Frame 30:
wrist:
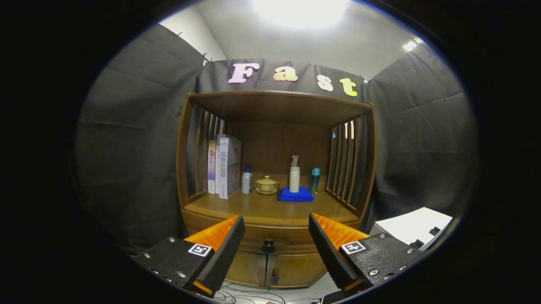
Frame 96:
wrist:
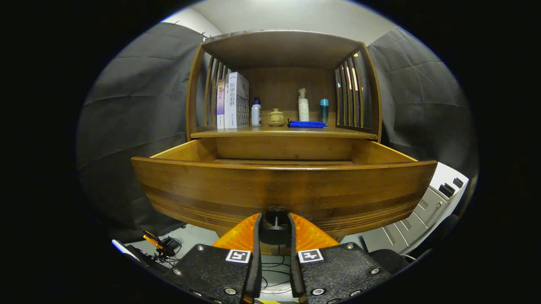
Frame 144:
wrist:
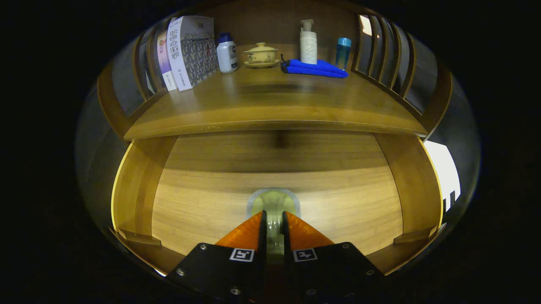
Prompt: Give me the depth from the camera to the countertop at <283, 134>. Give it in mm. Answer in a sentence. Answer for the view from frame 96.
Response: From where the picture was taken, the countertop at <283, 134> is about 322 millimeters away.

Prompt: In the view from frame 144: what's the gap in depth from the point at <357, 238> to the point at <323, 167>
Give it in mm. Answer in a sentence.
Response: The camera's distance to the point at <323, 167> is greater than its distance to the point at <357, 238> by 78 millimeters.

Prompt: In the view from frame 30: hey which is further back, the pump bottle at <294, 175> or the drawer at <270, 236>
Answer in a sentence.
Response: In terms of distance to the camera, between the pump bottle at <294, 175> and the drawer at <270, 236> the larger belongs to the pump bottle.

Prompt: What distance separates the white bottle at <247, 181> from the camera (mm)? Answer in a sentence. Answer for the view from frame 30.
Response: The white bottle at <247, 181> sits 535 millimeters from the camera.

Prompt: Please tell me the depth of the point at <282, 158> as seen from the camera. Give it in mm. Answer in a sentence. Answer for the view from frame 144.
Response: From the look of it, the point at <282, 158> is 236 millimeters from the camera.

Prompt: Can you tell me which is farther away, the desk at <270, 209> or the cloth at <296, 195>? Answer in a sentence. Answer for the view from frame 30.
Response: Checking the desk at <270, 209> against the cloth at <296, 195>, the farther from the camera turns out to be the cloth.

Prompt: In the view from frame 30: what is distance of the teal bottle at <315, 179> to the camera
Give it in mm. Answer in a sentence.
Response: From the lens, the teal bottle at <315, 179> is about 564 millimeters away.

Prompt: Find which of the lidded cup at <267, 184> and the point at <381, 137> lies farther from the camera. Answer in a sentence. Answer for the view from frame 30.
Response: Between the lidded cup at <267, 184> and the point at <381, 137>, the greater distance from the camera belongs to the point at <381, 137>.

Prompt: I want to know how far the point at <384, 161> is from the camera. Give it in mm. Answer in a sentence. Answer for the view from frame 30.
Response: The point at <384, 161> has a depth from the camera of 868 millimeters.

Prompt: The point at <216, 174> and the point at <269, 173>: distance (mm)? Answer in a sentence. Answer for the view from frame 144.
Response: From the point at <216, 174> to the point at <269, 173> it is 90 millimeters.

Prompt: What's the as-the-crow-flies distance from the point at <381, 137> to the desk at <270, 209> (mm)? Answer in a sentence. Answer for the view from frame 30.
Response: Taking depth into account, the point at <381, 137> and the desk at <270, 209> are 1128 millimeters apart.

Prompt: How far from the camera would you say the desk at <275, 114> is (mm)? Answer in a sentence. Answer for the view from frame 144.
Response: The desk at <275, 114> has a depth from the camera of 133 millimeters.

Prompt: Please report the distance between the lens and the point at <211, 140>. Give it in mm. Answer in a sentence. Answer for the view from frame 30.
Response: The point at <211, 140> sits 491 millimeters from the camera.

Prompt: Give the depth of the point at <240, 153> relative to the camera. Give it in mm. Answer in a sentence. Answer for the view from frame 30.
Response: In camera coordinates, the point at <240, 153> has a depth of 608 millimeters.

